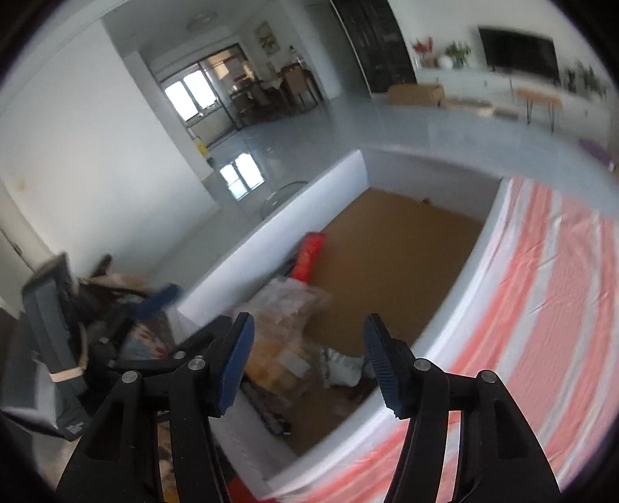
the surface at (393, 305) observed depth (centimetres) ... 28.3
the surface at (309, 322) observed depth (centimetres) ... 31.8
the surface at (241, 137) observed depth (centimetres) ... 379.8
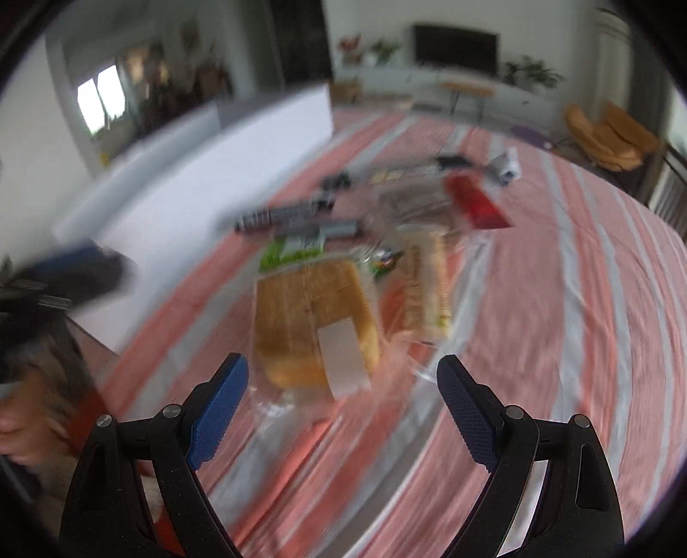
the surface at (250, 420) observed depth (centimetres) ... 15.7
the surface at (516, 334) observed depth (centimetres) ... 17.1
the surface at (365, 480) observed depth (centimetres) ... 12.8
